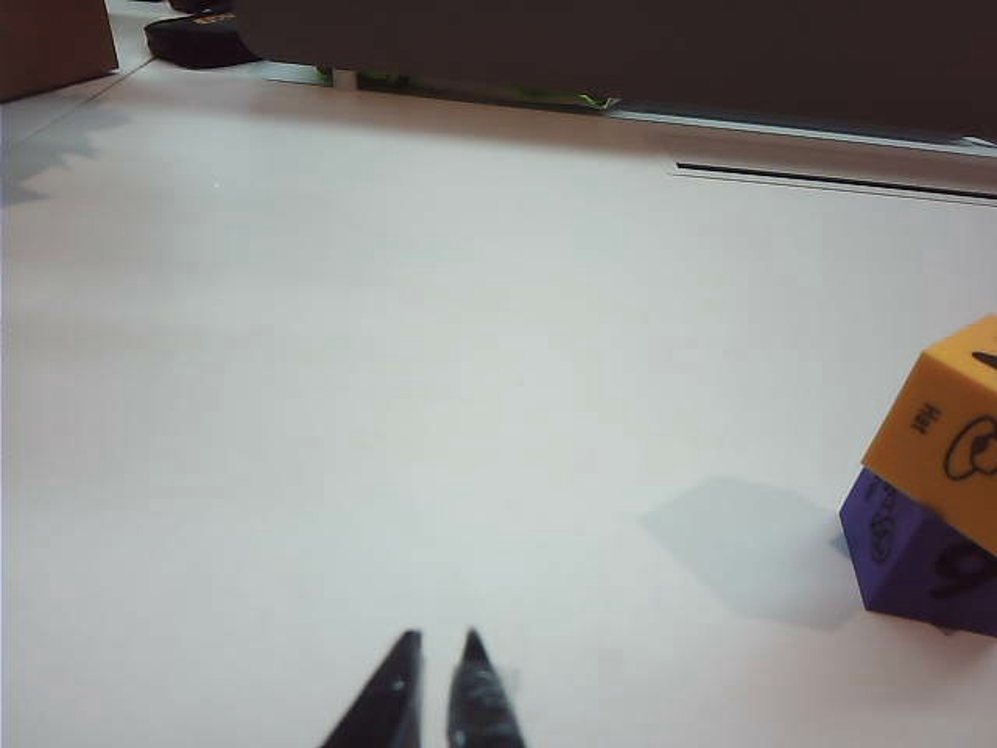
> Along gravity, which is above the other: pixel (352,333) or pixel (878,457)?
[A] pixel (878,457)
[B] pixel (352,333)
A
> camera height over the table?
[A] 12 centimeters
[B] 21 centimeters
B
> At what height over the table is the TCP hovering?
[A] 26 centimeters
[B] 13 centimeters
B
